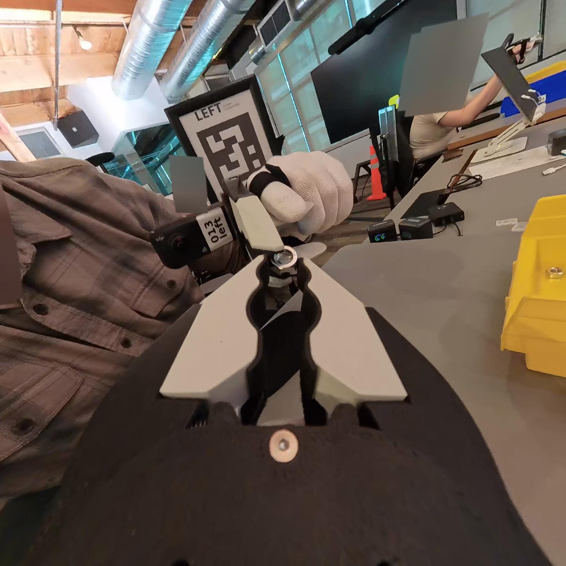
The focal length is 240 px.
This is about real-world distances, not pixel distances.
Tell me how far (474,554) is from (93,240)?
0.41 metres

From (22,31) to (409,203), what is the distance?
15.571 ft

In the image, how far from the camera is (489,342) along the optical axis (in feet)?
0.92

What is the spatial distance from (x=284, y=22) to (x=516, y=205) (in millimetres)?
4951

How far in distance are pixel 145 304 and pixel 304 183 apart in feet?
0.94

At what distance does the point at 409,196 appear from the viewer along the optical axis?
1000 millimetres

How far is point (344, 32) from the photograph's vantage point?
13.252 feet

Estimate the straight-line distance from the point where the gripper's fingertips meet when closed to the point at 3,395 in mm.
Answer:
289

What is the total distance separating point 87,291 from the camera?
0.949 ft

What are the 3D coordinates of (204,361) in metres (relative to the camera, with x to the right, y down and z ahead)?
(-0.024, 0.024, 0.072)

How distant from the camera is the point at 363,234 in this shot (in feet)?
8.54

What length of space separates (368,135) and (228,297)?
18.029 ft

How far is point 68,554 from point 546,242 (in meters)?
0.48

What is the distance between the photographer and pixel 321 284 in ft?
0.35

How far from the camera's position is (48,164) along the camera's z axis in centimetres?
31.2

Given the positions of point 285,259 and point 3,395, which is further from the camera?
point 3,395

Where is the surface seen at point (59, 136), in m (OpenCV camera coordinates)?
(-3.689, -2.418, 3.923)

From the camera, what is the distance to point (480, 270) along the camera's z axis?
0.39 m

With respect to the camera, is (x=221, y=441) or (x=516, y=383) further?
(x=516, y=383)

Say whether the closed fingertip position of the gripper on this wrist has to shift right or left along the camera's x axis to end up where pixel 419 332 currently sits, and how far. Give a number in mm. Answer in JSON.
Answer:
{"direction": "right", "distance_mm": 190}

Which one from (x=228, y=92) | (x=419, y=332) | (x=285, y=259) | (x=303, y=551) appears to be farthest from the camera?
(x=228, y=92)

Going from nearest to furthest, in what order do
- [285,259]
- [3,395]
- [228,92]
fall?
[285,259]
[3,395]
[228,92]

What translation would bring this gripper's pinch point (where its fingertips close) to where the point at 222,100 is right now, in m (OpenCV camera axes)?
(-0.157, -0.456, 0.461)

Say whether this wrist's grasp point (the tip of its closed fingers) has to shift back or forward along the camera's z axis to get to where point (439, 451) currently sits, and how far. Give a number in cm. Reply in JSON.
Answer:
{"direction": "back", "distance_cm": 10.0}

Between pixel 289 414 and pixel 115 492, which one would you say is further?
pixel 289 414

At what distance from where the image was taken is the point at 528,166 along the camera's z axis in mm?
777

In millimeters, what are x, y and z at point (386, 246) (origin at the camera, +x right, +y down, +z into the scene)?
(255, -90, 585)
